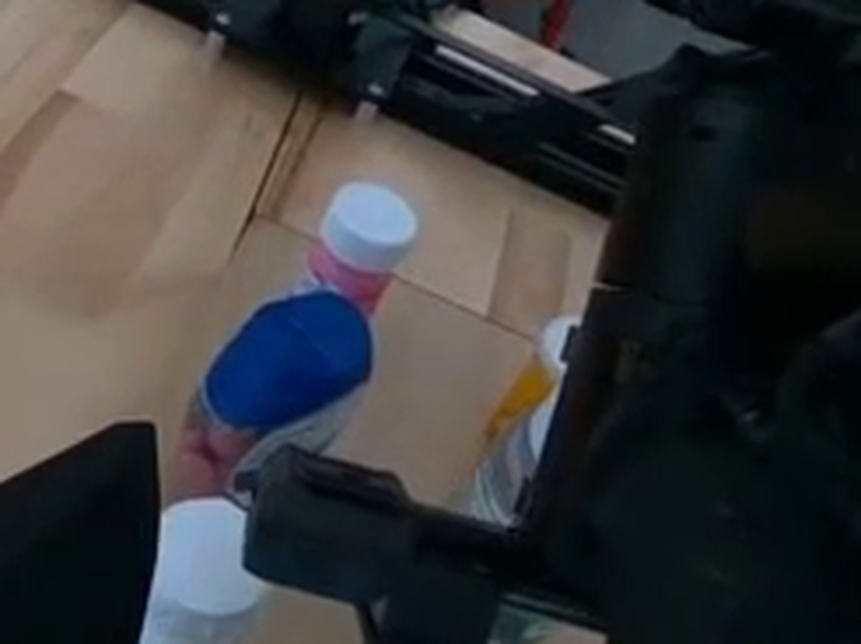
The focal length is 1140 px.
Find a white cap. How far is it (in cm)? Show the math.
Pixel: (369, 225)
Edge pixels: (329, 206), (411, 247)
Size in the image = √((411 - 329)² + (247 - 206)²) = 92 px
True size ≈ 3.9 cm
Depth = focal length × true size / size in the image = 1140 × 3.9 / 92 = 48.3 cm
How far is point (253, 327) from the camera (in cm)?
40.5
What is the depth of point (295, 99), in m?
0.743
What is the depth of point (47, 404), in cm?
50.6
